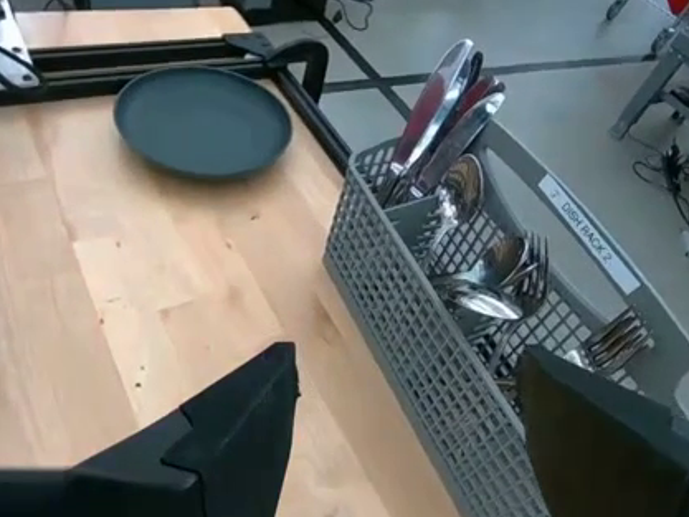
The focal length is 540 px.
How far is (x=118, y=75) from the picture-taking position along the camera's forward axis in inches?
25.10

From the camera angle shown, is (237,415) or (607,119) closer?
(237,415)

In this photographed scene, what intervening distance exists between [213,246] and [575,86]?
2.805m

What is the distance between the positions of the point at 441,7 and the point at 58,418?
315.9 centimetres

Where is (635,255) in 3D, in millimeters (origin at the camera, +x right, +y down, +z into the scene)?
(1129, -13, 2025)

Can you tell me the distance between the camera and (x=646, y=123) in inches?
106.94

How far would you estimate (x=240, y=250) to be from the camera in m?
0.533

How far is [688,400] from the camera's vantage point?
162.9 cm

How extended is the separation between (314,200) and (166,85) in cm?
22.8

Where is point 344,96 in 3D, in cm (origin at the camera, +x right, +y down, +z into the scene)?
(0.1, -67.4, 222.2)

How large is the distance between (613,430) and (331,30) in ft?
8.948

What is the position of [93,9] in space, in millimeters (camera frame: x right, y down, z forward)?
(-963, -957, 2055)

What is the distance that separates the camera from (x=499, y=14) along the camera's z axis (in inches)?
124.27

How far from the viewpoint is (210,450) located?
0.199 feet

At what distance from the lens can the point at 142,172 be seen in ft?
1.865

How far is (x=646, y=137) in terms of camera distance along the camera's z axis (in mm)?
2631

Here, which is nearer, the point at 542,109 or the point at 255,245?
the point at 255,245

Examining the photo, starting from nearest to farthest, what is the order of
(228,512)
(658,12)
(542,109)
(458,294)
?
(228,512) → (458,294) → (542,109) → (658,12)

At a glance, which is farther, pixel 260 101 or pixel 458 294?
pixel 260 101

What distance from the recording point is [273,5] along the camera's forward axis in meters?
2.445

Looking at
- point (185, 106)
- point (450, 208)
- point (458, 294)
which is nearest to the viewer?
point (458, 294)

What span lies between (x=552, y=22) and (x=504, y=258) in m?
3.435

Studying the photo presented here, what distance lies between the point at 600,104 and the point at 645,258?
3.554 ft
